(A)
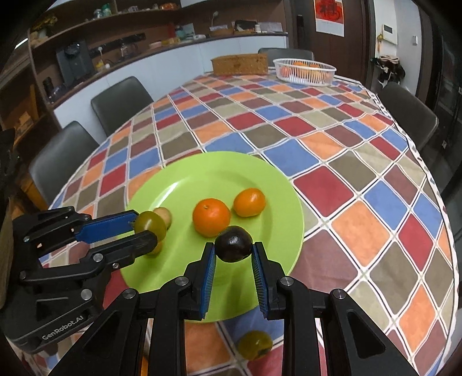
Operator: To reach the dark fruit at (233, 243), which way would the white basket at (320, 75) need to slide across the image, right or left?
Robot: Left
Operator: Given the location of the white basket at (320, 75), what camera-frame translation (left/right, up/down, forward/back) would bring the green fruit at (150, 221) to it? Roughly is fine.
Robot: 38 cm to the right, 47 cm up and 35 cm forward
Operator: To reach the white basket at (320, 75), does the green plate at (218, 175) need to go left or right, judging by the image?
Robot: Right
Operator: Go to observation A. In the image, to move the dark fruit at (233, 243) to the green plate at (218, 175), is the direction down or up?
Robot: Up
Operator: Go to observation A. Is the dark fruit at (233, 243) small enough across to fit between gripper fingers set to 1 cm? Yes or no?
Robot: No
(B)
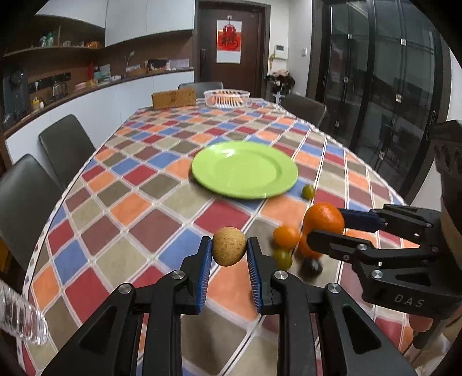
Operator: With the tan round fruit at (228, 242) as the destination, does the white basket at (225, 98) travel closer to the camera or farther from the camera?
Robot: Closer
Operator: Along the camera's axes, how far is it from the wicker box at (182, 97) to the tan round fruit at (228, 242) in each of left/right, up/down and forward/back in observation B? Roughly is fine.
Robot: 26 cm to the right, 58 cm down and 75 cm back
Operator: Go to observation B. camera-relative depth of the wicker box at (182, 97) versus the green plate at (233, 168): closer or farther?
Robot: Farther
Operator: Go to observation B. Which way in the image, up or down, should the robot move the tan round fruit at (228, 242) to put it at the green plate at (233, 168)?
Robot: Up
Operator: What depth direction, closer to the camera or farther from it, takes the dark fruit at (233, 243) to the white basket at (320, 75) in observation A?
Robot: Farther
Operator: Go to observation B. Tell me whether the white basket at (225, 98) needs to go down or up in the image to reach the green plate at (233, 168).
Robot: Down
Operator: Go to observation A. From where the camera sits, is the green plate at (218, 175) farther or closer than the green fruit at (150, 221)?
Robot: Farther
